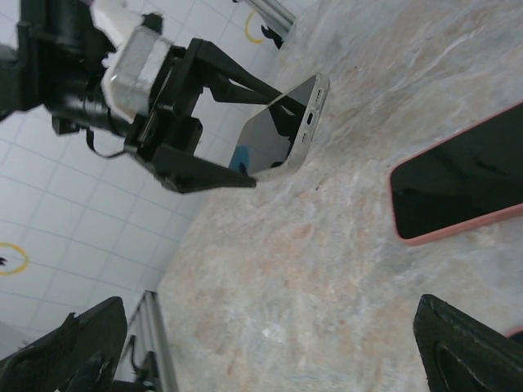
In the gripper's forward direction, the gap from the tips to the held phone seen at (282, 126) measures 6 in.
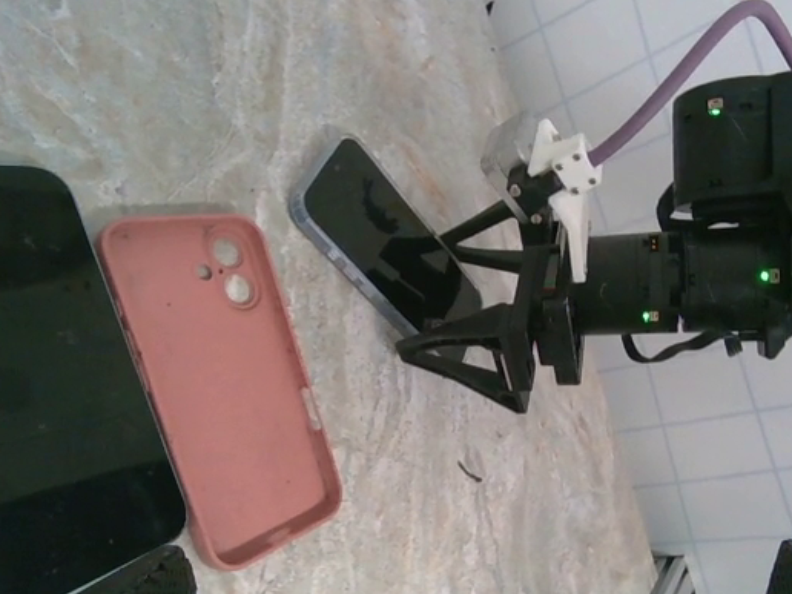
In the gripper's forward direction, the gap from the tips to the black phone measures 4 in.
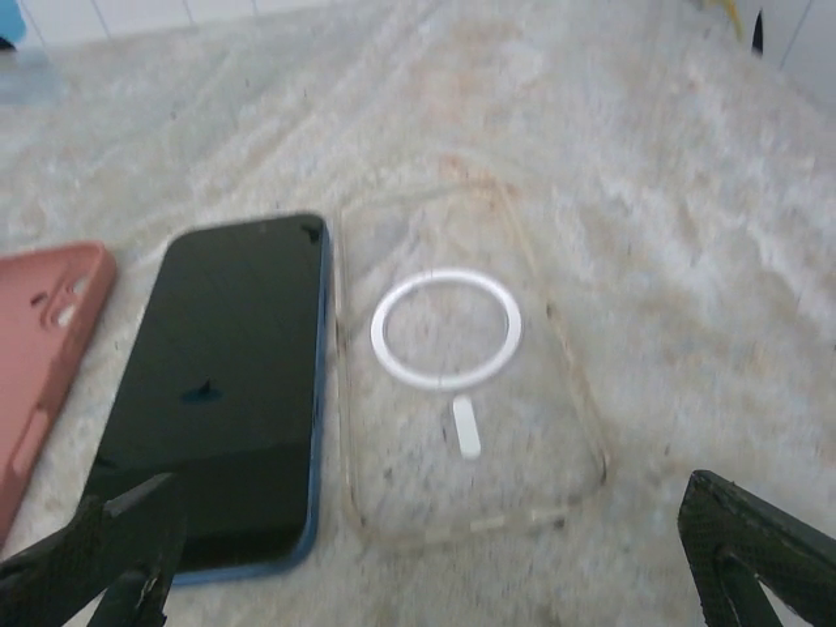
In the gripper's forward direction, the gap from the tips to the pink case seen at (39, 353) measures 4 in.
